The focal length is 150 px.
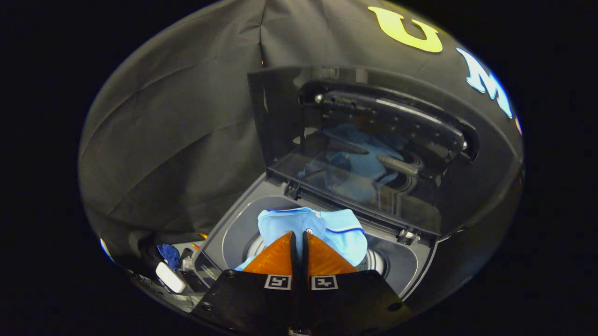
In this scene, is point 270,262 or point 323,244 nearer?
point 270,262

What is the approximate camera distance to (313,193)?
0.852 feet

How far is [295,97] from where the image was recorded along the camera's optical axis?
0.17m

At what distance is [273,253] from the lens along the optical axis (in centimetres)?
10.0

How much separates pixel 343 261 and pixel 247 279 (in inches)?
2.58

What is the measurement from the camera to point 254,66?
481 mm

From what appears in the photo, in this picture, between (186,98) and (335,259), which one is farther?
(186,98)

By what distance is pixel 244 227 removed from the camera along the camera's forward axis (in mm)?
261

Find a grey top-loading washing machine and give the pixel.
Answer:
(411, 261)

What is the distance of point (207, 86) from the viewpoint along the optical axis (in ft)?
1.37

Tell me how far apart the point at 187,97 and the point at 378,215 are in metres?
0.68

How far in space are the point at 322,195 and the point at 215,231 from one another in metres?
0.21

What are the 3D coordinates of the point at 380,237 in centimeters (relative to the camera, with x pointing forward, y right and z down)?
(19.0, 12.6, 12.2)

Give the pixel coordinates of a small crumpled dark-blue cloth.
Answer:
(169, 255)

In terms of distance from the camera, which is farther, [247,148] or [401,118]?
[247,148]

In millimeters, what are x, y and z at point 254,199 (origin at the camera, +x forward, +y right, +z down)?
(279, -87, 69)

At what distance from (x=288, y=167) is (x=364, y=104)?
0.18 m

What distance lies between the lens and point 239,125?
607mm

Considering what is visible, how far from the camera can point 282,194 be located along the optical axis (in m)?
0.28
